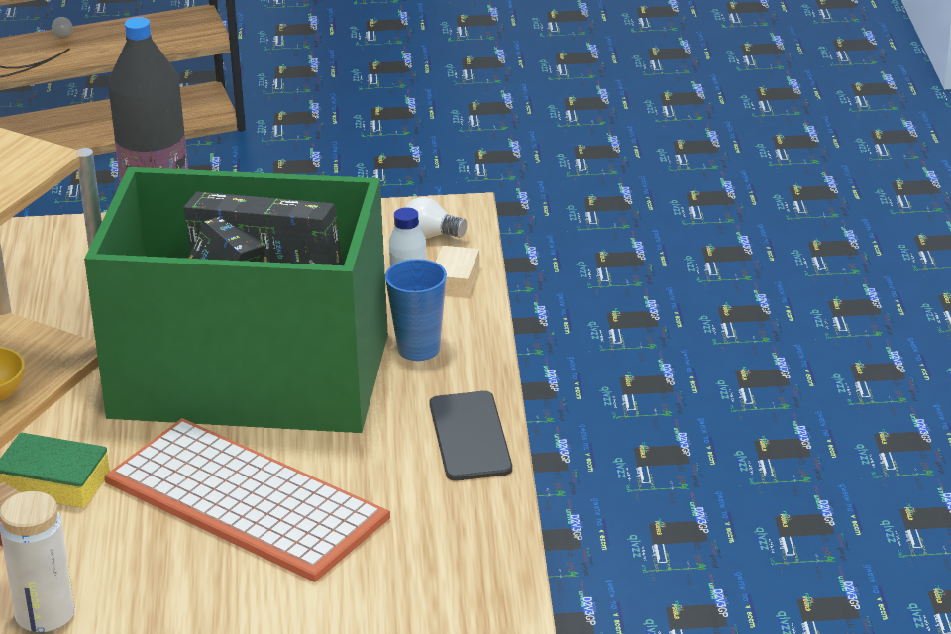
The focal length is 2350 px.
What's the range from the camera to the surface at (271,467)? 261 cm
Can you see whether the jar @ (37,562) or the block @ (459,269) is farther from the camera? The block
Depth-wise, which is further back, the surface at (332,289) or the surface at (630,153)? The surface at (630,153)
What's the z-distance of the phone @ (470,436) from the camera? 267 cm
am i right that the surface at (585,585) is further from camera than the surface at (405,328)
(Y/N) Y
